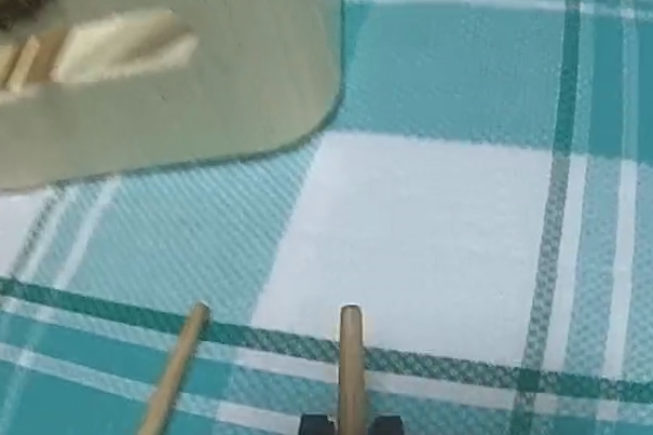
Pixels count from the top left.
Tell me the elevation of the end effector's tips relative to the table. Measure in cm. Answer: Approx. 3.7 centimetres
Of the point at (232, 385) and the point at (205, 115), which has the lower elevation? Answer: The point at (232, 385)
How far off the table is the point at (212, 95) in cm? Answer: Approx. 3.1 centimetres
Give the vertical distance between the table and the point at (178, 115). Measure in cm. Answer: Approx. 2.5 centimetres
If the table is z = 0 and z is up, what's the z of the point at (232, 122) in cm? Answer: Approx. 1.8 centimetres
